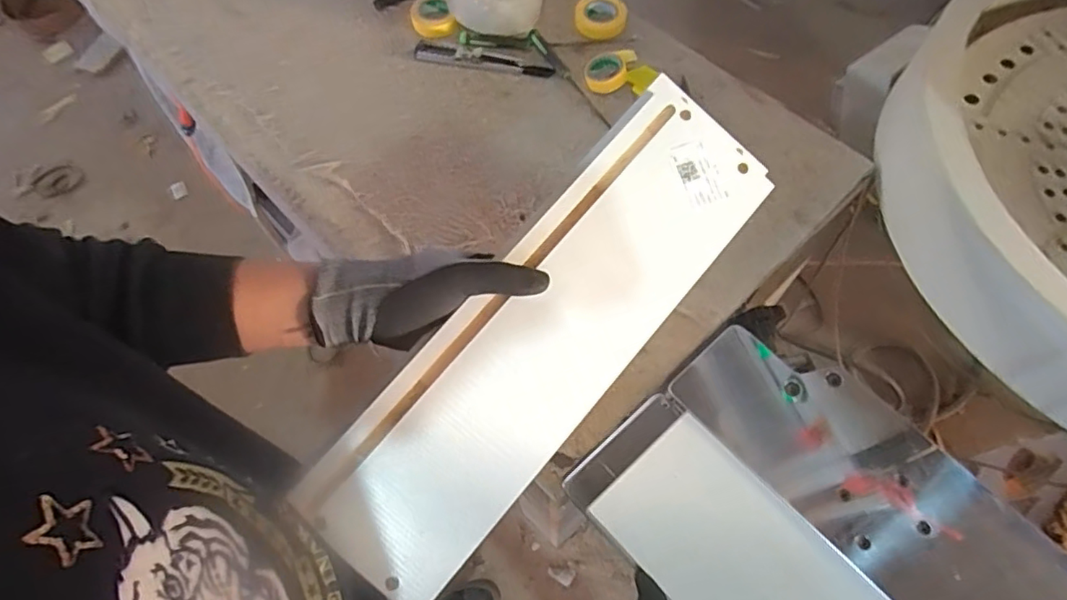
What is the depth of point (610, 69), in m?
0.704
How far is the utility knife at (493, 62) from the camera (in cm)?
73.9
